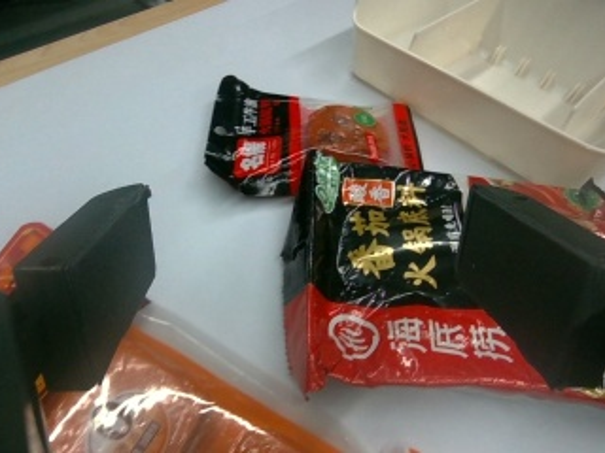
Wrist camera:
Measured in 3D, the distance from the spot at x=511, y=357 to the black-and-red packet seen at x=390, y=274 is 6.9 centimetres.
Looking at the black-and-red packet seen at x=390, y=274 and the spot at x=354, y=204, the camera sits closer to the black-and-red packet seen at x=390, y=274.
The photo places the spot at x=84, y=363 at a depth of 7.0 centimetres.
The camera is separated from the spot at x=258, y=399 by 19.8 centimetres.
Taking depth into account, the spot at x=84, y=363 and the spot at x=566, y=210 are 26.6 centimetres apart.
The distance from the spot at x=354, y=204 to the spot at x=258, y=399 is 12.8 centimetres.
From the camera, the spot at x=566, y=210 is more distant than the spot at x=337, y=389 by 4.3 centimetres.
